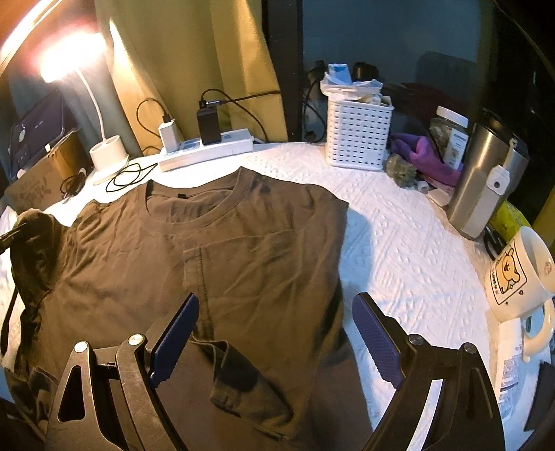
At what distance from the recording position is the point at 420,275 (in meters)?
0.19

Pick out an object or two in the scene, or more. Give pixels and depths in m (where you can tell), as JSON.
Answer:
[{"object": "white basket", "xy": [357, 135], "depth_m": 0.282}, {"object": "steel tumbler", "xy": [482, 180]}, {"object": "T-shirt", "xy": [242, 243], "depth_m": 0.222}, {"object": "mug", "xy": [520, 270]}, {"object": "lifted sleeve", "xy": [34, 235]}]

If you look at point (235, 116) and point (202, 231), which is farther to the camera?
point (235, 116)

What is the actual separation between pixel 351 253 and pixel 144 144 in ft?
1.64

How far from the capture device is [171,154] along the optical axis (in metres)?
0.35

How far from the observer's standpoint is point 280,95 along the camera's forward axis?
1.032ft

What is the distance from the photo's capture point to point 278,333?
0.16 metres

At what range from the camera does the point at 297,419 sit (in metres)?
0.11

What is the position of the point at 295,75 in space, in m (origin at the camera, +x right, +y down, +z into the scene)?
(0.035, -0.290, 0.299)

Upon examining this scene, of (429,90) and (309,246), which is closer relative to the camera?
(309,246)

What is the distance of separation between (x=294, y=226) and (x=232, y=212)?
0.08 meters

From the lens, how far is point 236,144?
0.37 metres

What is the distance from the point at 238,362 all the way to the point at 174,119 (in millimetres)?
435

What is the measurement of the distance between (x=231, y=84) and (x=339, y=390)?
18.05 inches

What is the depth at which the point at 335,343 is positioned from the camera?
0.14m

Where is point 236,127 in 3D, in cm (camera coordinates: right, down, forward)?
(-8.4, -23.2, 40.0)

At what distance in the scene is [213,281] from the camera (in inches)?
7.71

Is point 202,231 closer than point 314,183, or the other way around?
point 202,231
